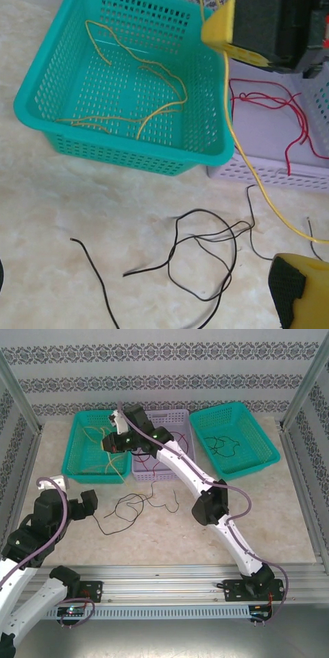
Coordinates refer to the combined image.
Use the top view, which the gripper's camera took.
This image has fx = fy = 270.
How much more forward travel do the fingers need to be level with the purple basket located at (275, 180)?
about 29.3 centimeters
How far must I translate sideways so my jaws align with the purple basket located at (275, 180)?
21.5 centimeters to the right
